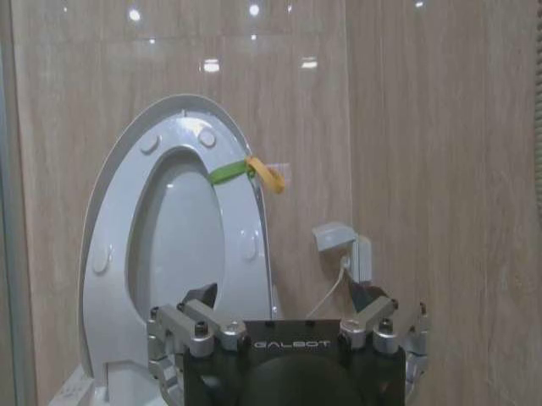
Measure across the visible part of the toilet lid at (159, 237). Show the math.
True size ~ 37.8 cm
Opposite edges: (82, 245), (265, 228)
Size in pixels = sqrt((265 - 82)**2 + (245 - 228)**2) = 184 px
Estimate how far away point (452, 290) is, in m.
0.457
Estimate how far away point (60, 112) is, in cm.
86.8
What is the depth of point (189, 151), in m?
0.626
